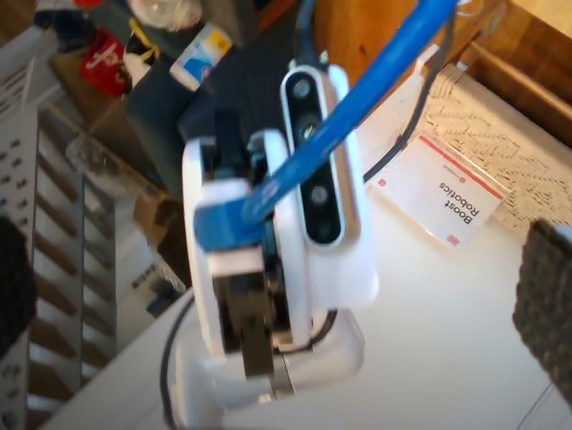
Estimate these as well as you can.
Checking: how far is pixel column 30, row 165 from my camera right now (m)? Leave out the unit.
3.91
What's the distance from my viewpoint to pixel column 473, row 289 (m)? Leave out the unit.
1.53
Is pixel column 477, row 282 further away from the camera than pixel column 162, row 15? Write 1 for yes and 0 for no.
0
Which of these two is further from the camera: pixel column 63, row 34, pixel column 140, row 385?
pixel column 63, row 34
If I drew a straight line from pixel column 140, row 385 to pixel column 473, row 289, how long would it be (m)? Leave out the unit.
0.97
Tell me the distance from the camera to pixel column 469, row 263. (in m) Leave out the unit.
1.56
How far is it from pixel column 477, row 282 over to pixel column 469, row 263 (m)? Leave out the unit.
0.06
